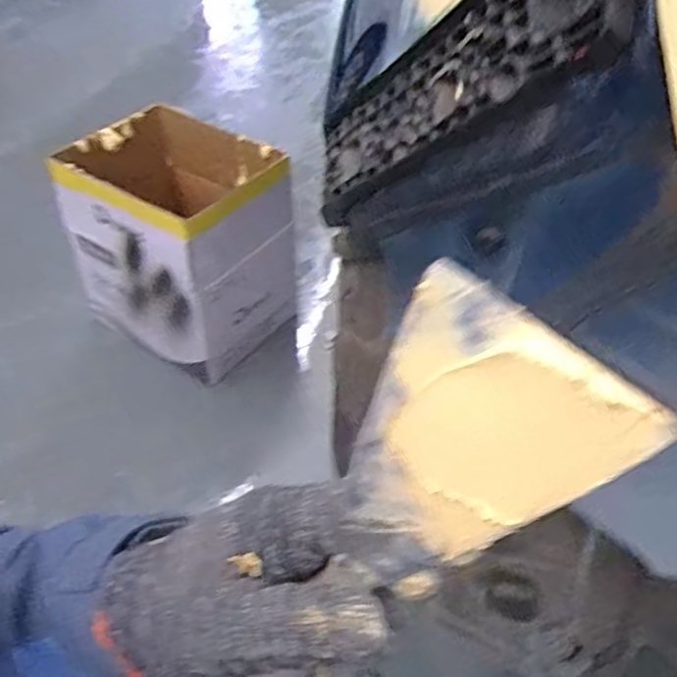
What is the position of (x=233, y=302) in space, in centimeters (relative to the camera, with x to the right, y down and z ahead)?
(-19.1, -6.5, 121.5)

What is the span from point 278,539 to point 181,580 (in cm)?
4.0

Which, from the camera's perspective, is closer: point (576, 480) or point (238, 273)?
point (576, 480)

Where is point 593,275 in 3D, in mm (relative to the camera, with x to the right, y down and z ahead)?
(151, -38, 397)

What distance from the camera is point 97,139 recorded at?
4.034ft

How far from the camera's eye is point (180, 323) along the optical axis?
48.44 inches

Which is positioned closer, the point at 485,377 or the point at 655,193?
the point at 485,377

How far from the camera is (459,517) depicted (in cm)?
23.7

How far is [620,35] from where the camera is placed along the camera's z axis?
0.302m

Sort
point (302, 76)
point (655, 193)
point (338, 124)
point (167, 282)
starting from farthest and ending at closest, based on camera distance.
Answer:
point (302, 76) → point (167, 282) → point (338, 124) → point (655, 193)

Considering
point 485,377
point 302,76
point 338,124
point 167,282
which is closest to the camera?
point 485,377

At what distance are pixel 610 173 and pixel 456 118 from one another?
0.094 metres

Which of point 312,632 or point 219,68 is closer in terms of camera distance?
point 312,632

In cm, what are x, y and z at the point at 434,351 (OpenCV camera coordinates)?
(3.1, 0.4, 21.6)

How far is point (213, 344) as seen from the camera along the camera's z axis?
1.236 meters

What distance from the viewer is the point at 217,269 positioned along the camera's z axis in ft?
3.752

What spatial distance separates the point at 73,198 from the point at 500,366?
3.650 feet

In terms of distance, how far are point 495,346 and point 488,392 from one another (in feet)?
0.054

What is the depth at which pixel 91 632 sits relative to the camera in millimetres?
280

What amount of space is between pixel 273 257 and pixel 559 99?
93.5 centimetres

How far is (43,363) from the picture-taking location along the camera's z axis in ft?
4.323

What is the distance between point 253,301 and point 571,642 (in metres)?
0.845

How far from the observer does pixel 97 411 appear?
129.6 centimetres
